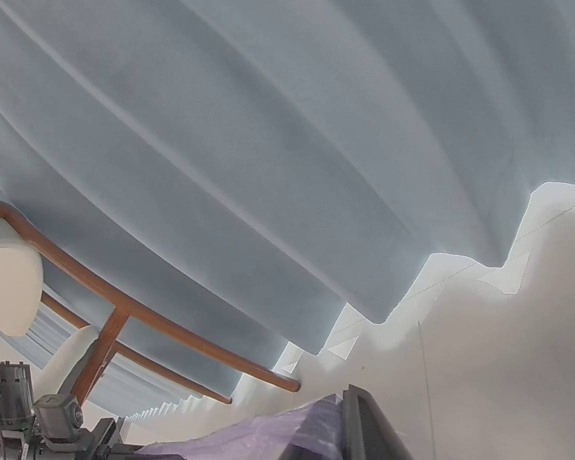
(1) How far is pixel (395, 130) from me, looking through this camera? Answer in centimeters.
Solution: about 26.2 centimeters
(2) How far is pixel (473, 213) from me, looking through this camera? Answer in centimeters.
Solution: about 26.1 centimeters
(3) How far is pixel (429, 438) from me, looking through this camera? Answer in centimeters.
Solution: about 22.5 centimeters
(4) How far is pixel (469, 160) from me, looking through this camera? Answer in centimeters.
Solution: about 25.3 centimeters
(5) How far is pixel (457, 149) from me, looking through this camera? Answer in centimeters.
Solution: about 24.7 centimeters
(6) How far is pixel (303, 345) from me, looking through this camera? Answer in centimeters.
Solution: about 49.4 centimeters
